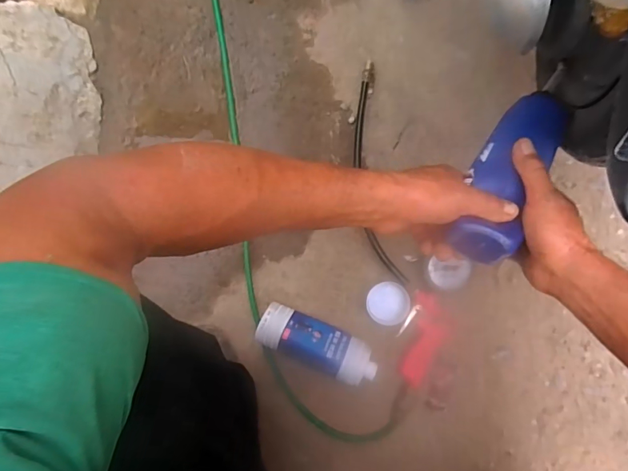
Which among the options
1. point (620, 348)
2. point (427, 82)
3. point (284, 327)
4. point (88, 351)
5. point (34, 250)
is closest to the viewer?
point (88, 351)

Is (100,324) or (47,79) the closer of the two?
(100,324)

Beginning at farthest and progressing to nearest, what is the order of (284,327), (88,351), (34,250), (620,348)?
(284,327) > (620,348) > (34,250) > (88,351)

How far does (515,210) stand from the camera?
1.283ft

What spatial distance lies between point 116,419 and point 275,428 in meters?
0.47

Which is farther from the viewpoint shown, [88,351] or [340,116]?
[340,116]

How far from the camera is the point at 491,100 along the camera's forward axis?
2.038 ft

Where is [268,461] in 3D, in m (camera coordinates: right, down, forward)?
(-0.066, 0.329, 0.619)

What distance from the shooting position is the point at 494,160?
41.7 centimetres

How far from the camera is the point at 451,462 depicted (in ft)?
1.90

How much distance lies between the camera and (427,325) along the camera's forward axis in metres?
0.59

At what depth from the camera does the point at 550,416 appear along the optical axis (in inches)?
22.79

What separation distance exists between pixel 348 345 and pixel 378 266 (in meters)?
0.12

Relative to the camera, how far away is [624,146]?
255 mm

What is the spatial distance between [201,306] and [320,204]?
0.37m

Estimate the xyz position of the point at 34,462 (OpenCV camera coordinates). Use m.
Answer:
(-0.101, 0.082, 0.153)

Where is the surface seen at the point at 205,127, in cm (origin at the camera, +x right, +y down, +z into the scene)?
(-17.2, -17.1, 67.3)

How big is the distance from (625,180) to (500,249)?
0.10 m

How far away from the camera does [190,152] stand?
0.29 m

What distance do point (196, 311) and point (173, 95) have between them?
34.2 cm

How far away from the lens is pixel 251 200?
306 millimetres

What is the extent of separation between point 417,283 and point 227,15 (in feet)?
1.68

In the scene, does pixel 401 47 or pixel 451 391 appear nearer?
pixel 451 391
